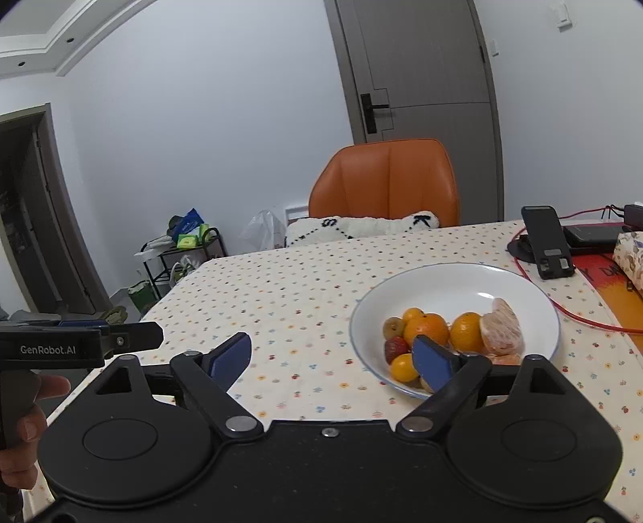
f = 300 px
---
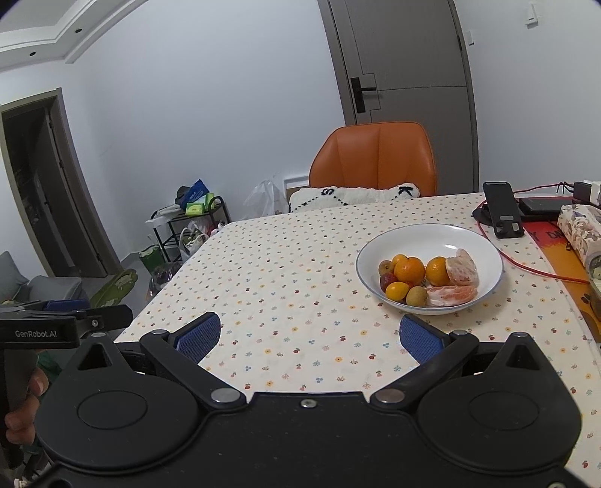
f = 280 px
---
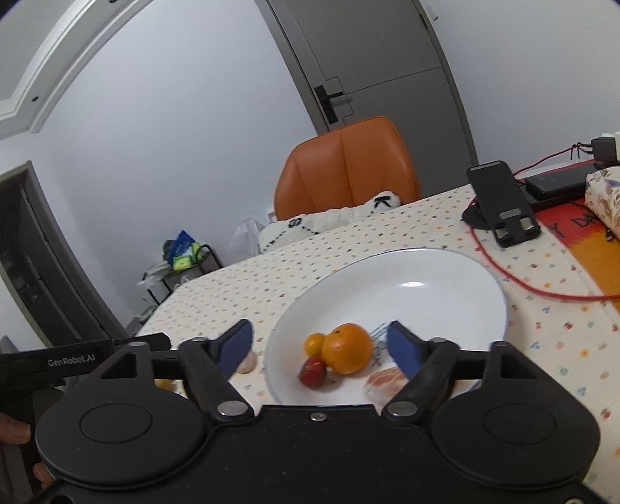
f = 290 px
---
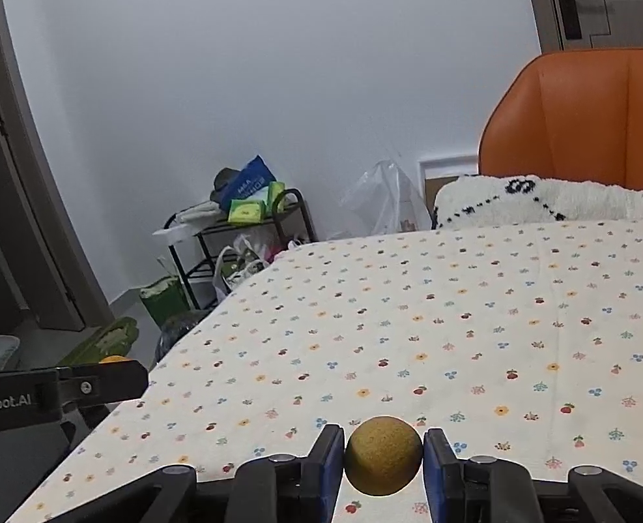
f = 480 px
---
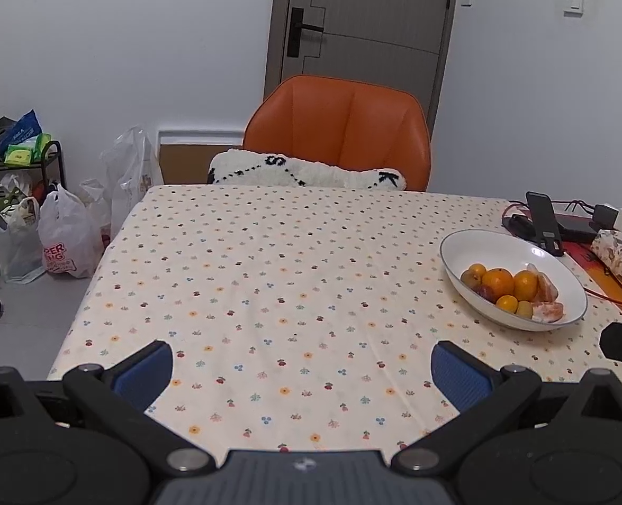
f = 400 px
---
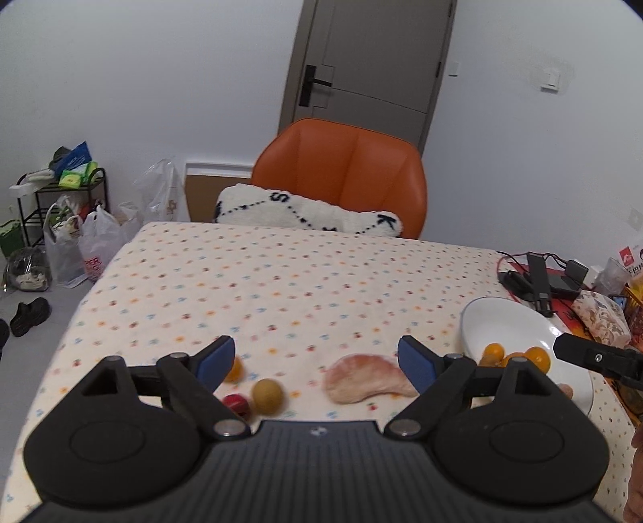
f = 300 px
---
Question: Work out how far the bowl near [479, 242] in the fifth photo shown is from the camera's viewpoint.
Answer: The estimated depth of the bowl near [479, 242] in the fifth photo shown from the camera is 20.1 inches.

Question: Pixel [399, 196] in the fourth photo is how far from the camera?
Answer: From the look of it, pixel [399, 196] in the fourth photo is 61.6 inches from the camera.

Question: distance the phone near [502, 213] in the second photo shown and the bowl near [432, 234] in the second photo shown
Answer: The straight-line distance between the phone near [502, 213] in the second photo shown and the bowl near [432, 234] in the second photo shown is 6.2 inches.

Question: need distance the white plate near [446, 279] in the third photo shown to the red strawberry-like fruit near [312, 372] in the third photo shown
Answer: Between the white plate near [446, 279] in the third photo shown and the red strawberry-like fruit near [312, 372] in the third photo shown, the distance is 5.8 inches.

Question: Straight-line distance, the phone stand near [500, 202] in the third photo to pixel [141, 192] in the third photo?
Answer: Measured point to point, the phone stand near [500, 202] in the third photo and pixel [141, 192] in the third photo are 87.3 inches apart.

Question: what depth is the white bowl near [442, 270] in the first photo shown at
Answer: The distance between the lens and the white bowl near [442, 270] in the first photo shown is 13.5 inches.

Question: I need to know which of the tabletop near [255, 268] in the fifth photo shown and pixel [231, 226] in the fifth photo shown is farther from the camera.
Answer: Measured from the camera, the farther of the tabletop near [255, 268] in the fifth photo shown and pixel [231, 226] in the fifth photo shown is pixel [231, 226] in the fifth photo shown.

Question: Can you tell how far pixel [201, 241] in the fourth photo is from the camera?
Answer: The estimated depth of pixel [201, 241] in the fourth photo from the camera is 89.1 inches.

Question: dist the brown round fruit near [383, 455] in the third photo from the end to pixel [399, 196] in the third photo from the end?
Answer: Measured in 3D, the distance from the brown round fruit near [383, 455] in the third photo from the end to pixel [399, 196] in the third photo from the end is 58.5 inches.

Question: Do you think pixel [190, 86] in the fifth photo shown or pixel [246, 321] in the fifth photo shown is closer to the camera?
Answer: Measured from the camera, the closer of pixel [190, 86] in the fifth photo shown and pixel [246, 321] in the fifth photo shown is pixel [246, 321] in the fifth photo shown.

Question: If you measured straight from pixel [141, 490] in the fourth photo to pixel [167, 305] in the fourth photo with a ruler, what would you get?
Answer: The 3D distance between pixel [141, 490] in the fourth photo and pixel [167, 305] in the fourth photo comes to 84.4 inches.

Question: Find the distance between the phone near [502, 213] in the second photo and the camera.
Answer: The distance between the camera and the phone near [502, 213] in the second photo comes out to 16.5 inches.

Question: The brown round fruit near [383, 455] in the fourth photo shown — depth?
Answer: The estimated depth of the brown round fruit near [383, 455] in the fourth photo shown from the camera is 4.7 inches.

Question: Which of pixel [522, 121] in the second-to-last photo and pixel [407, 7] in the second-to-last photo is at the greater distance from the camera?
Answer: Between pixel [522, 121] in the second-to-last photo and pixel [407, 7] in the second-to-last photo, the more distant from the lens is pixel [407, 7] in the second-to-last photo.

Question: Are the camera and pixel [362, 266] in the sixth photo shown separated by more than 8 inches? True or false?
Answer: true

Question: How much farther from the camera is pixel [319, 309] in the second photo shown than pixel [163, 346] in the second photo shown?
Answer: Pixel [319, 309] in the second photo shown sits deeper in the scene than pixel [163, 346] in the second photo shown, by 11.6 inches.

